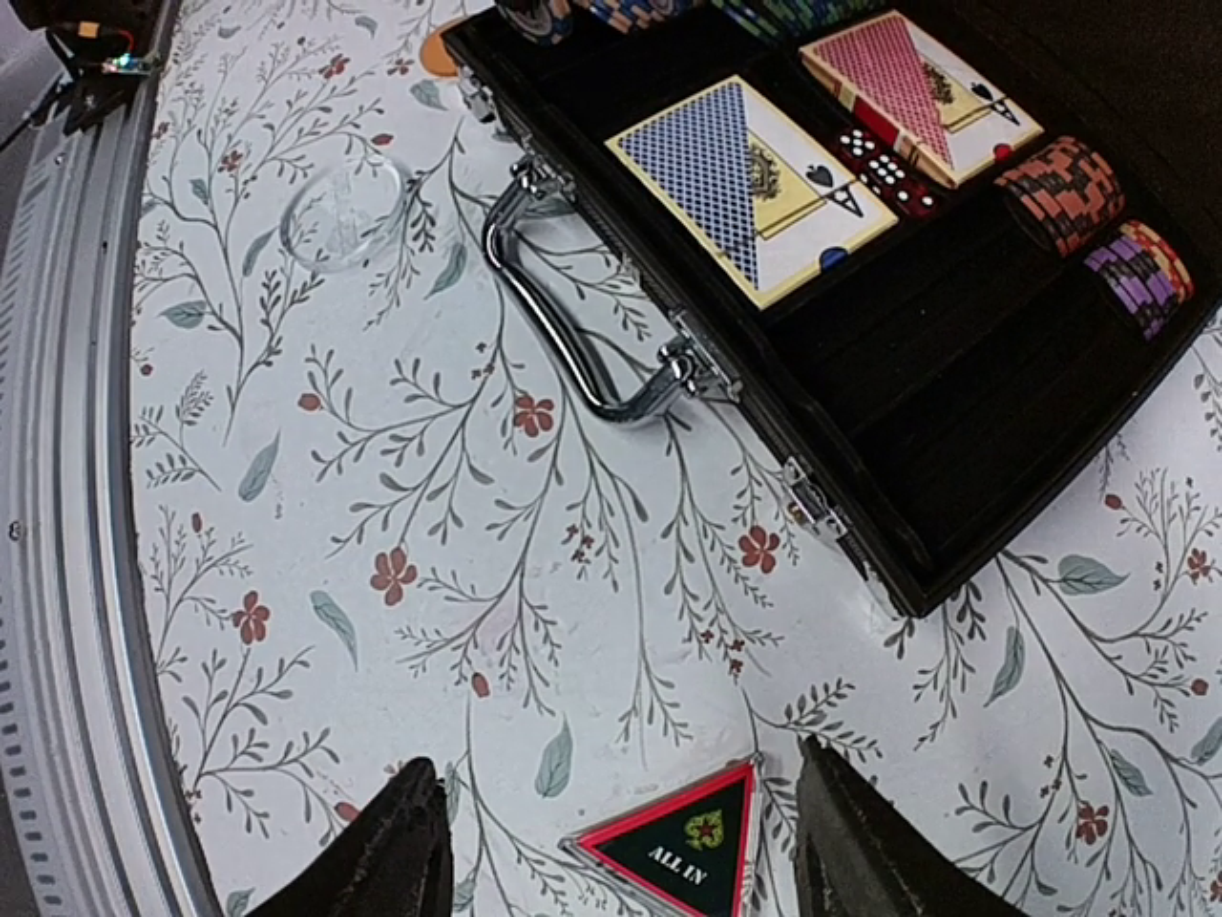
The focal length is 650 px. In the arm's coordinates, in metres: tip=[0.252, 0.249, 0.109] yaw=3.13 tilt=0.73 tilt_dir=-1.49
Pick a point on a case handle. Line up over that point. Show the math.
Case handle: pixel (680, 373)
Going straight down, the gripper lands at: (652, 716)
Error right in the image ≈ 0.014 m
Error up in the image ≈ 0.102 m
Image right, in the arm's axes = (cos(yaw), sin(yaw)) = (cos(3.13), sin(3.13)) = (-1.000, 0.012)
Image up, in the arm's axes = (-sin(yaw), cos(yaw)) = (-0.012, -1.000)
Move = error right × image right + error up × image up = 0.014 × (-1.000, 0.012) + 0.102 × (-0.012, -1.000) = (-0.015, -0.102) m
New position = tip + move = (0.252, 0.249) + (-0.015, -0.102) = (0.237, 0.147) m
Length of the move = √((-0.015)² + (-0.102)²) = 0.103 m
Already lined up (within 0.02 m)? 0.103 ≥ 0.02, so no
